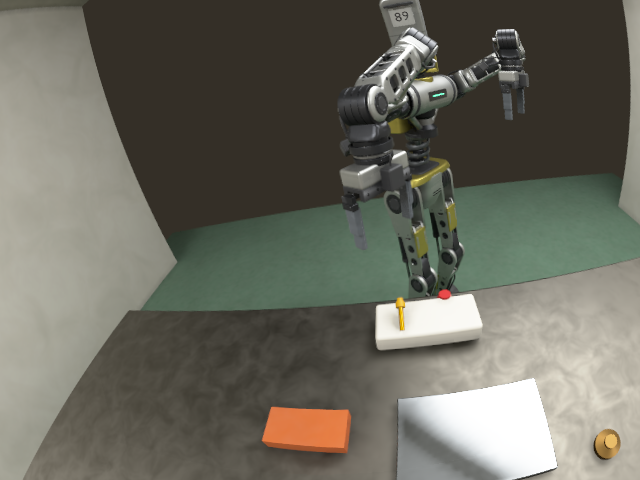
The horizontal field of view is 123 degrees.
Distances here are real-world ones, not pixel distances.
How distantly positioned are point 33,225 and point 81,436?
1842 millimetres

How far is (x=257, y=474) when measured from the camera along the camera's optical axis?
1.306 feet

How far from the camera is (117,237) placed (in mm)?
2273

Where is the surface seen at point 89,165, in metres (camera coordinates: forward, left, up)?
(1.982, 1.985, 0.641)

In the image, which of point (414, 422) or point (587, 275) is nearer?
point (414, 422)

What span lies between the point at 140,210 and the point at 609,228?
14.364 ft

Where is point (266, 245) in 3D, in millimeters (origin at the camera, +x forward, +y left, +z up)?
(2889, 523, -54)

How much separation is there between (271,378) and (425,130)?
0.918 meters

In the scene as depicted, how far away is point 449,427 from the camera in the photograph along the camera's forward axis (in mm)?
387

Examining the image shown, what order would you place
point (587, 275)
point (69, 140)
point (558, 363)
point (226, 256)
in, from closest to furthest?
point (558, 363) → point (587, 275) → point (69, 140) → point (226, 256)

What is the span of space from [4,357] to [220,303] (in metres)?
1.768

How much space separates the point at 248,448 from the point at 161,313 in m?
0.592

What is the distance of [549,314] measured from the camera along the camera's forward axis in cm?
51.1

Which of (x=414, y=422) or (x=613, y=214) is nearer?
(x=414, y=422)

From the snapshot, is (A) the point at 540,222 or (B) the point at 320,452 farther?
(A) the point at 540,222

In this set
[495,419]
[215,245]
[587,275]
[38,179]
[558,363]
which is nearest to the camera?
[495,419]

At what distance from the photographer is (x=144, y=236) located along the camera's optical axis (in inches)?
103.06

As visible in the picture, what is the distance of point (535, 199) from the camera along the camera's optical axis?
239.8 centimetres

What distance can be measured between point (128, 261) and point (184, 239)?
3.960 feet

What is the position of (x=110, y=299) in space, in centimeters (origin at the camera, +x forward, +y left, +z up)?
(210.2, 180.6, -51.3)

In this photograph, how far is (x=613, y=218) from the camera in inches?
70.52

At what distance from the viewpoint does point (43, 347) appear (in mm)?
1372

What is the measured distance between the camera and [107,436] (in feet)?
1.566
